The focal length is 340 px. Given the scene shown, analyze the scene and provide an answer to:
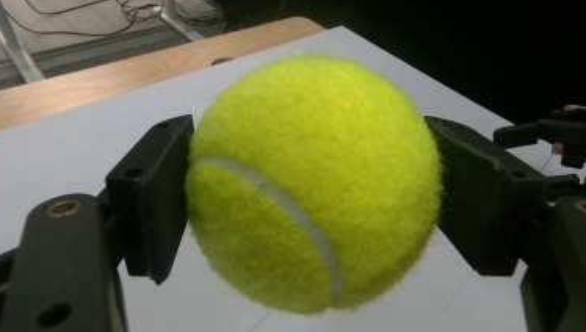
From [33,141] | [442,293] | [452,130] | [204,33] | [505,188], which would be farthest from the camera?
[204,33]

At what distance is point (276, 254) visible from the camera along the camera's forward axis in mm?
80

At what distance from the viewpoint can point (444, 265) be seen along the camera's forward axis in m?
0.310

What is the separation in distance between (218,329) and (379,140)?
0.691 feet

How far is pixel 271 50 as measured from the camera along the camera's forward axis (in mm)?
525

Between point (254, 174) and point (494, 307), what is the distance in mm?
302

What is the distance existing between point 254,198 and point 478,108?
1.756 ft

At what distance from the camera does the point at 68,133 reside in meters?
0.334

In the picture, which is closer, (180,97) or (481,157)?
(481,157)

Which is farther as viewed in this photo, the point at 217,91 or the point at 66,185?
the point at 217,91

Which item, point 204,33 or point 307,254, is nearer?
point 307,254

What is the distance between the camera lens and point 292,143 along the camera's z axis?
7.6cm

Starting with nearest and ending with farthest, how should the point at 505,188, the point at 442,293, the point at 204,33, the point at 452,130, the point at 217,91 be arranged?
the point at 505,188
the point at 452,130
the point at 442,293
the point at 217,91
the point at 204,33

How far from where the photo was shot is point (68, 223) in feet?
0.218

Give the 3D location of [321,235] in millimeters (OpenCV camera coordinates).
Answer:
(6, 16, 76)

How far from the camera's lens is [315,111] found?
0.078 meters

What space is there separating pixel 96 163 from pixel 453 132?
31.7 centimetres

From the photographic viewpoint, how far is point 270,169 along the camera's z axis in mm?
76

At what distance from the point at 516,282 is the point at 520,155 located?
0.690 ft

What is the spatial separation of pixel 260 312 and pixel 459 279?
0.589ft

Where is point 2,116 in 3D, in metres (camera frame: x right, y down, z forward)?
(-0.319, -0.054, 0.363)

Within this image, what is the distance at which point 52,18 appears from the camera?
176.0cm

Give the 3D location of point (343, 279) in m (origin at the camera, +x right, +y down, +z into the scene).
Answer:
(0.012, 0.027, 0.082)
